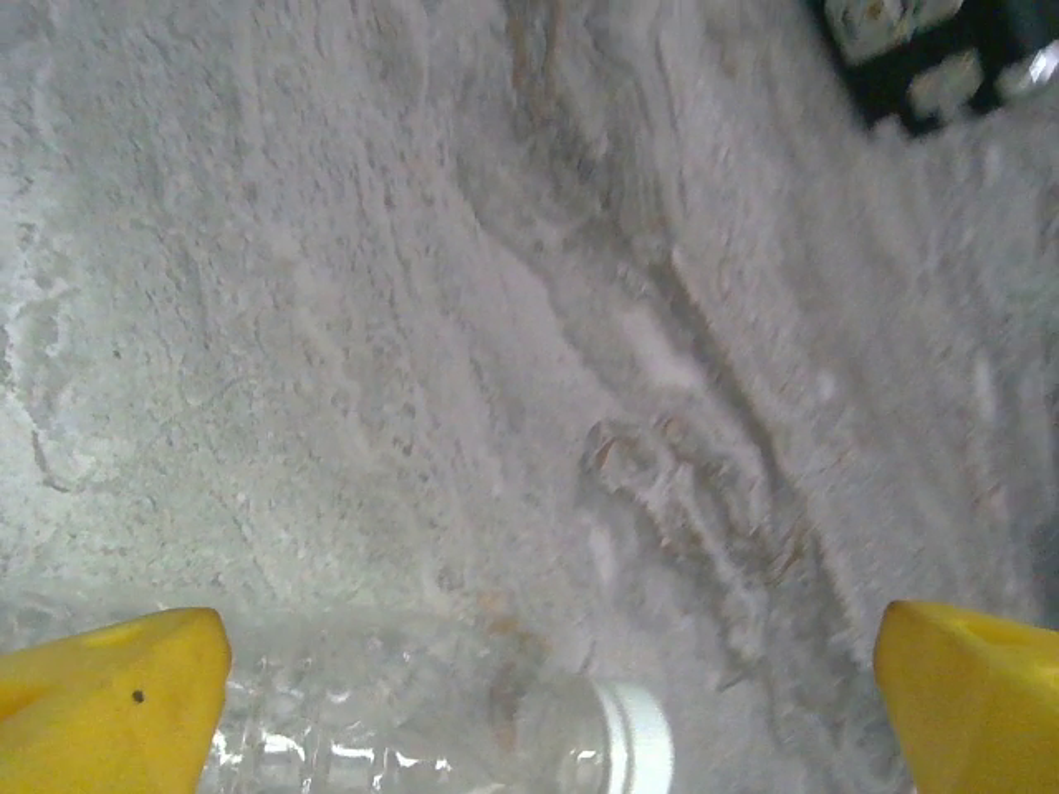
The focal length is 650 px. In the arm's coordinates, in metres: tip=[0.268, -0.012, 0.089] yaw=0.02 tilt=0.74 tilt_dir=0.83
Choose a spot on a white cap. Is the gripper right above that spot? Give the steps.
White cap: at (647, 738)
Spot straight below the gripper: (379, 558)
Gap right in the picture ≈ 0.050 m
Gap up in the picture ≈ -0.040 m
Picture right, in the arm's axes = (cos(yaw), sin(yaw)) = (cos(0.02), sin(0.02)) = (1.000, 0.020)
Picture up, in the arm's axes = (-sin(yaw), cos(yaw)) = (-0.020, 1.000)
Move = gap right × picture right + gap up × picture up = 0.050 × (1.000, 0.020) + (-0.040) × (-0.020, 1.000) = (0.051, -0.039) m
New position = tip + move = (0.268, -0.012) + (0.051, -0.039) = (0.319, -0.051) m
Length of the move = √(0.051² + (-0.039)²) = 0.064 m
Lined up (within 0.02 m)? 0.064 ≥ 0.02, so no
